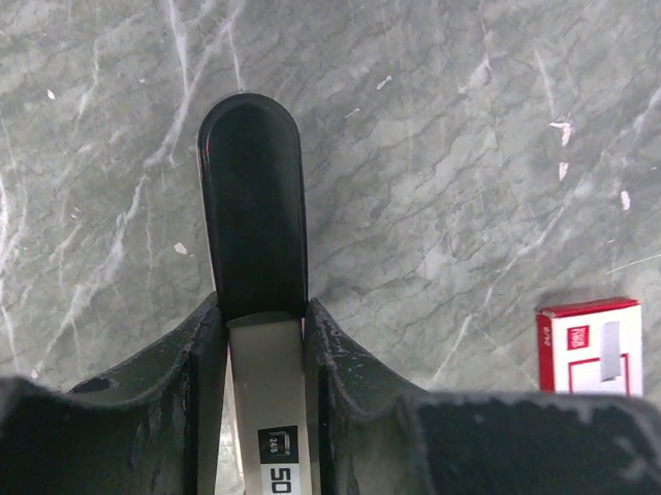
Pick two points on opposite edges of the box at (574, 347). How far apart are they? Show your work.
Physical size ≈ 4.3 cm
Edges: (538, 349), (642, 346)
Size in pixels = √((642 - 538)² + (349 - 346)²) = 104 px
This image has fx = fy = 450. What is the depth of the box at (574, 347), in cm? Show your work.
Depth = focal length · physical size / size in pixels = 450 · 4.3 / 104 = 18.6 cm
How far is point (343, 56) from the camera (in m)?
0.17
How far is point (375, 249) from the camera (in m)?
0.18
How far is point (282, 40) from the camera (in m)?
0.17
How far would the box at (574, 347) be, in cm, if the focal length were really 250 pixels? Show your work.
Depth = focal length · physical size / size in pixels = 250 · 4.3 / 104 = 10.3 cm
